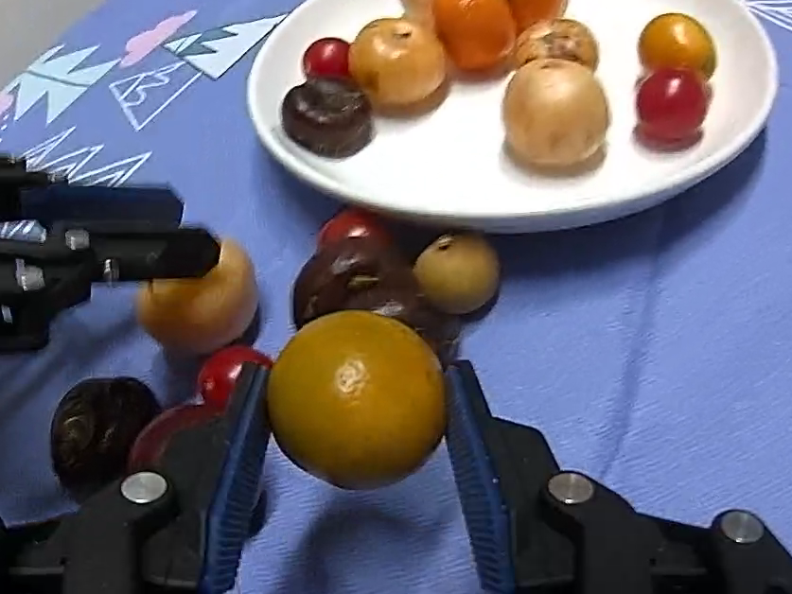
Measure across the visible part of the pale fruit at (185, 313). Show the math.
Physical size ≈ 4.3 cm
Edge pixels: (149, 335), (253, 275)
Size in pixels = √((253 - 149)² + (335 - 275)²) = 120 px
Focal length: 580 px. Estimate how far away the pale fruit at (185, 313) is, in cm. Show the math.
Depth = focal length · physical size / size in pixels = 580 · 4.3 / 120 = 20.8 cm
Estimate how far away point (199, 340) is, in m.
0.19
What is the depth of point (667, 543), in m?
0.07
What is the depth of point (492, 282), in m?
0.19
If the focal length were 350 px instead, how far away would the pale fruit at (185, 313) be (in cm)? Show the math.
Depth = focal length · physical size / size in pixels = 350 · 4.3 / 120 = 12.5 cm
